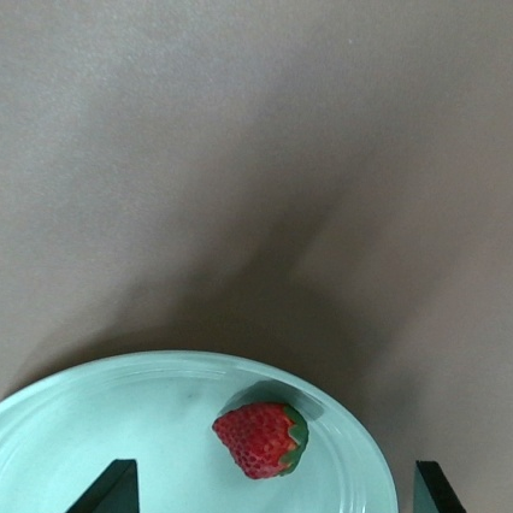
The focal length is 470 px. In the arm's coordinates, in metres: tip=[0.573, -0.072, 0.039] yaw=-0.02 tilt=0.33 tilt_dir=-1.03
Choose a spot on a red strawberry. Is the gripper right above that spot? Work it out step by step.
Red strawberry: at (264, 434)
Going straight down, the gripper lands at: (272, 440)
Gap right in the picture: about -0.003 m
Gap up in the picture: about 0.002 m
Picture right, in the arm's axes = (cos(yaw), sin(yaw)) = (cos(-0.02), sin(-0.02)) = (1.000, -0.020)
Picture up, in the arm's axes = (-sin(yaw), cos(yaw)) = (0.020, 1.000)
Move = gap right * picture right + gap up * picture up = -0.003 * (1.000, -0.020) + 0.002 * (0.020, 1.000) = (-0.003, 0.002) m
New position = tip + move = (0.573, -0.072) + (-0.003, 0.002) = (0.570, -0.070) m
Distance to move = sqrt((-0.003)^2 + 0.002^2) = 0.004 m
Lined up (within 0.02 m)? 0.004 < 0.02, so yes
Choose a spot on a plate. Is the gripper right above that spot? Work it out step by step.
Plate: at (18, 466)
Going straight down, the gripper lands at: (272, 440)
Gap right in the picture: about -0.103 m
Gap up in the picture: about -0.014 m
Picture right, in the arm's axes = (cos(yaw), sin(yaw)) = (cos(-0.02), sin(-0.02)) = (1.000, -0.020)
Picture up, in the arm's axes = (-sin(yaw), cos(yaw)) = (0.020, 1.000)
Move = gap right * picture right + gap up * picture up = -0.103 * (1.000, -0.020) + (-0.014) * (0.020, 1.000) = (-0.103, -0.012) m
New position = tip + move = (0.573, -0.072) + (-0.103, -0.012) = (0.470, -0.084) m
Distance to move = sqrt((-0.103)^2 + (-0.012)^2) = 0.104 m
Lined up (within 0.02 m)? 0.104 >= 0.02, so no
